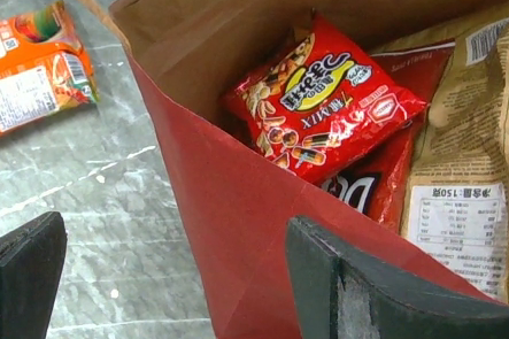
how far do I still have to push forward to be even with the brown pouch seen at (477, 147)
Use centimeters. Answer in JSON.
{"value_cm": 9.8}
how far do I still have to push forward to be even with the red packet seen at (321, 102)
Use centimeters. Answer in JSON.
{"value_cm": 14.9}
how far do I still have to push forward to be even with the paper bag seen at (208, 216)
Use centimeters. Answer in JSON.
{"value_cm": 6.6}
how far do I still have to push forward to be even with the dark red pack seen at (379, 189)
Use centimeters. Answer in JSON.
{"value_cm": 9.1}
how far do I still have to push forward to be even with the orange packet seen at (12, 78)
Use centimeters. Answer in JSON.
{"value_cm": 26.5}
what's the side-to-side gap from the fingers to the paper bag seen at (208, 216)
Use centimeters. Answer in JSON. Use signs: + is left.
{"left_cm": -1.2}
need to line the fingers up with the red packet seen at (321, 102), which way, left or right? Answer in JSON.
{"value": "right"}
